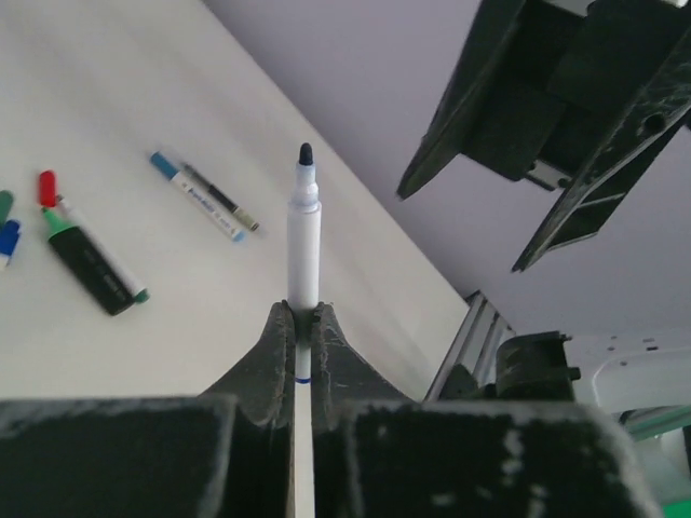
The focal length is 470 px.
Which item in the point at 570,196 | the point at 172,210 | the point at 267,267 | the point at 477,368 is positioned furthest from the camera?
the point at 477,368

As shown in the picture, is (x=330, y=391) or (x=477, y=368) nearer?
(x=330, y=391)

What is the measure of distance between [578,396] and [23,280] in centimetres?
44.7

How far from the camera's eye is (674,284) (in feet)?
2.200

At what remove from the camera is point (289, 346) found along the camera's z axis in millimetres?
106

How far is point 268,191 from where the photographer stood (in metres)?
0.559

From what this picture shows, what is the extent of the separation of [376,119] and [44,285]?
572 millimetres

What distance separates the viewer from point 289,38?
76.6cm

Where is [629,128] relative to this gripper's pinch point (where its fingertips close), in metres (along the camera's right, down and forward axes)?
(0.133, -0.073, 0.056)

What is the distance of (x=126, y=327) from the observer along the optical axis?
334mm

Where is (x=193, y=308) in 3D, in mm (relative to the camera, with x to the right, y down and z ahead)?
(-129, 42, 385)

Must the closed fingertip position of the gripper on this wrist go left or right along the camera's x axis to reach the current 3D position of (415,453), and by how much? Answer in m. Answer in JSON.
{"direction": "right", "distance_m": 0.018}

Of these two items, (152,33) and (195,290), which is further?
(152,33)

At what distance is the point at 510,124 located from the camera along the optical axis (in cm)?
25.7

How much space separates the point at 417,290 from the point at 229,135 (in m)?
0.327

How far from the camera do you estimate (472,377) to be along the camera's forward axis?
60.2 cm

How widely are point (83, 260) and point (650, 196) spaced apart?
68.2 centimetres

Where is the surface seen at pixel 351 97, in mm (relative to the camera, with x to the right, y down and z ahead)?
(8, -263, 760)

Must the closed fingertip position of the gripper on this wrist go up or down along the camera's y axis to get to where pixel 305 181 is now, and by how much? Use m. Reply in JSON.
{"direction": "up", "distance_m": 0.037}

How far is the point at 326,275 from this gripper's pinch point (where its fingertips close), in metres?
0.388

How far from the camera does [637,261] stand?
26.70 inches

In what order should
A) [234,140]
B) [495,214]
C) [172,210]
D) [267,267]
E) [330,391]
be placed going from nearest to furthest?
[330,391]
[172,210]
[267,267]
[234,140]
[495,214]

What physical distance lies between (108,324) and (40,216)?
0.102 metres

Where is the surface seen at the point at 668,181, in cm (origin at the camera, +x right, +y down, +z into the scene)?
(41.8, -10.0, 63.1)

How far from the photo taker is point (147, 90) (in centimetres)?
51.7

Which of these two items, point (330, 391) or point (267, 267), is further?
point (267, 267)

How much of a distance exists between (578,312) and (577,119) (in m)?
0.563
